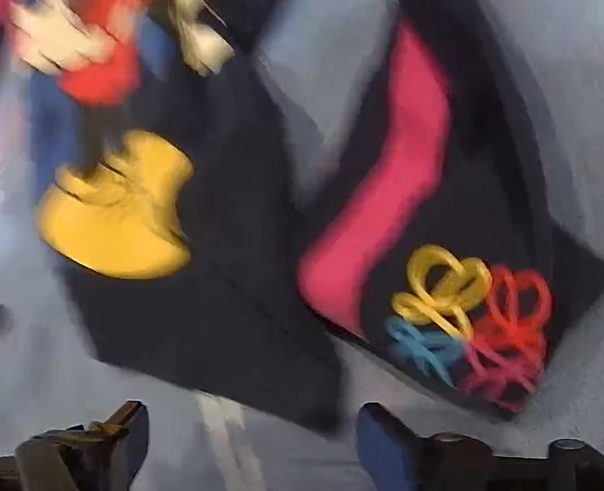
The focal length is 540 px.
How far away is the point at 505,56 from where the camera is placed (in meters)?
0.156

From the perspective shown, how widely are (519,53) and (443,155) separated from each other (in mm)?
41

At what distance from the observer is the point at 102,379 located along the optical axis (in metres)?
0.267

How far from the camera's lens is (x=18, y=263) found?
0.330 m

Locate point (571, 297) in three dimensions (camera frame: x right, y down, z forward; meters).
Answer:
(0.075, 0.013, 0.140)

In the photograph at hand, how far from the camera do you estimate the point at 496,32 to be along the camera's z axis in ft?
0.520

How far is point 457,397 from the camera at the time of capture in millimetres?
155

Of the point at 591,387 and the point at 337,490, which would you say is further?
the point at 337,490

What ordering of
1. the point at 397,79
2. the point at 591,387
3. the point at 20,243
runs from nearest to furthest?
1. the point at 591,387
2. the point at 397,79
3. the point at 20,243

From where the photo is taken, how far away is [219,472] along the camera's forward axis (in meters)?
0.209

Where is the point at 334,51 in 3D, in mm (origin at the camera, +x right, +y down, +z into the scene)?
(13, -72, 195)

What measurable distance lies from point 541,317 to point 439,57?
0.084 meters

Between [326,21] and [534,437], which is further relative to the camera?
[326,21]

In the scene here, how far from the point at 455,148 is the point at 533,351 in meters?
0.063

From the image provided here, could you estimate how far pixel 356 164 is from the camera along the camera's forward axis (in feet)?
0.596

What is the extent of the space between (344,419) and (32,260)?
0.776 ft

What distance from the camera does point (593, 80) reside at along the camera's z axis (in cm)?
14.0

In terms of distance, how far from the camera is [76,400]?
0.918 feet

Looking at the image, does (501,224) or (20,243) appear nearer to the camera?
(501,224)

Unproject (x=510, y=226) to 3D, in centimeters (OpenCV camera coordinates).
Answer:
(5.8, -0.6, 14.6)

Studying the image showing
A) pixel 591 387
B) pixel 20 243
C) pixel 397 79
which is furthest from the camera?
pixel 20 243

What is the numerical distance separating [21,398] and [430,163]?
0.969 ft

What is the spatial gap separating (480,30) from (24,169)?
301mm
